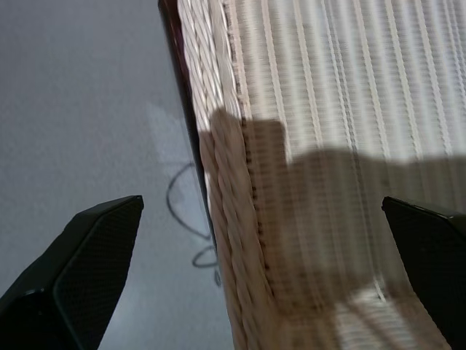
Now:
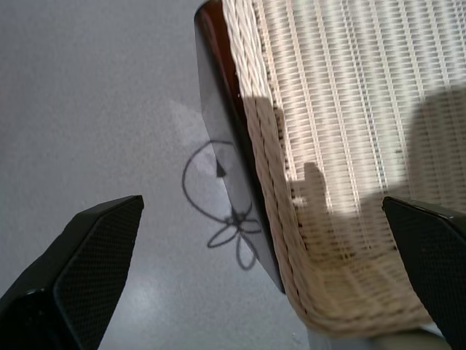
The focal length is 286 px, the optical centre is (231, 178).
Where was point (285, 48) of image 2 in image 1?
[258, 57]
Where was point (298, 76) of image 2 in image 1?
[272, 89]
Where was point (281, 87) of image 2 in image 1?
[252, 102]
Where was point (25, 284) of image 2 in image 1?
on the gripper
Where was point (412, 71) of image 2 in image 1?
[402, 93]
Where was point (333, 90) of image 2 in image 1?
[313, 109]
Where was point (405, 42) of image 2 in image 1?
[397, 60]
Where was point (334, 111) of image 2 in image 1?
[313, 133]
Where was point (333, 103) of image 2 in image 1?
[311, 124]
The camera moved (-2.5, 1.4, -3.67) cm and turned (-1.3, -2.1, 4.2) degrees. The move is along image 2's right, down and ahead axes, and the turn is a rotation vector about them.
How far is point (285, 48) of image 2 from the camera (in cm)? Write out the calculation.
In image 1: (258, 57)
Lens distortion: small
With the camera's turn undone = (258, 57) rotated by (1.3, 2.1, -4.2) degrees = (260, 47)
Parallax in x = 260 − 285 = -25 px
Pixels from centre = 260 − 231 = 29 px
Depth = (focal length × move right − pixels from centre × move ahead) ÷ parallax = (286 × (-2.5) − 29 × (-3.67)) ÷ (-25) = (-715 − (-106.43)) ÷ (-25) = -608.57 ÷ (-25) = 24.3 cm
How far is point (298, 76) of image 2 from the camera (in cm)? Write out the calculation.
In image 1: (272, 89)
Lens distortion: small
With the camera's turn undone = (272, 89) rotated by (1.3, 2.1, -4.2) degrees = (276, 78)
Parallax in x = 276 − 298 = -22 px
Pixels from centre = 276 − 231 = 45 px
Depth = (focal length × move right − pixels from centre × move ahead) ÷ parallax = (286 × (-2.5) − 45 × (-3.67)) ÷ (-22) = (-715 − (-165.15)) ÷ (-22) = -549.85 ÷ (-22) = 25.0 cm
